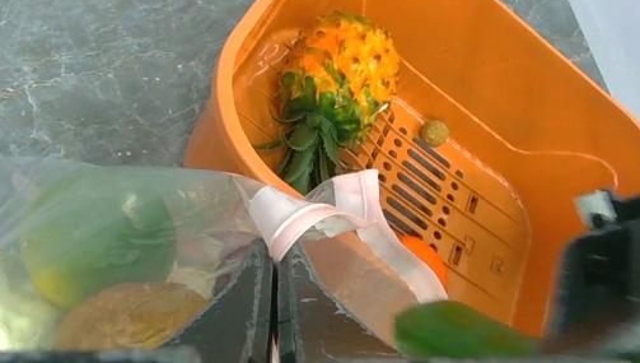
Please report the distance between the lens and the pineapple. No need to be exact.
43 cm
Compute the depth of the surface at (28,22) in camera coordinates. No need to be exact.
44 cm
distance from camera to the surface at (447,181)? No need to be exact.
58 cm
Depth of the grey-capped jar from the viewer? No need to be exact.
not in the image
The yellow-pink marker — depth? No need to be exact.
can't see any yellow-pink marker
